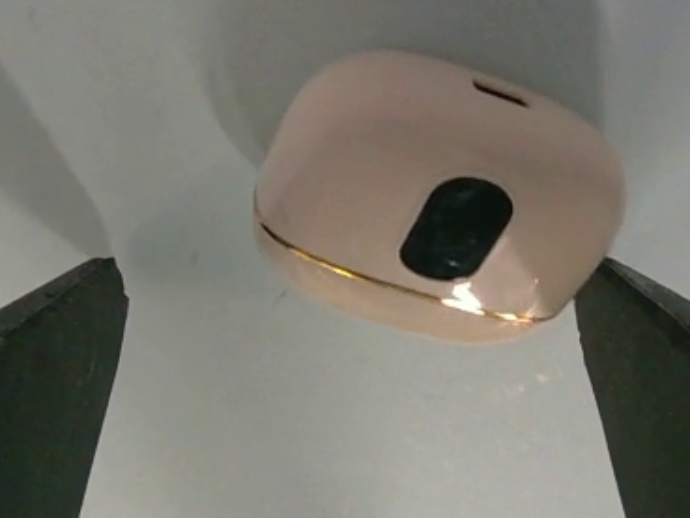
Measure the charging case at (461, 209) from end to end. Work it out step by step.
Physical span ≈ 5.1 cm
Opposite edges: (274, 144), (600, 257)
Apparent span = √((600 − 274)² + (257 − 144)²) = 345 px
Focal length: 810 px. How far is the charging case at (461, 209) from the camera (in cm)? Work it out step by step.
Distance from the camera = focal length × physical span ÷ apparent span = 810 × 5.1 ÷ 345 = 12.0 cm
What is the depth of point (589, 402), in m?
0.175
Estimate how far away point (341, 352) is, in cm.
16.8
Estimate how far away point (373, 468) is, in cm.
19.5
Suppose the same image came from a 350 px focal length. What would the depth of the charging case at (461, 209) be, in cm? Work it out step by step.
Distance from the camera = focal length × physical span ÷ apparent span = 350 × 5.1 ÷ 345 = 5.2 cm
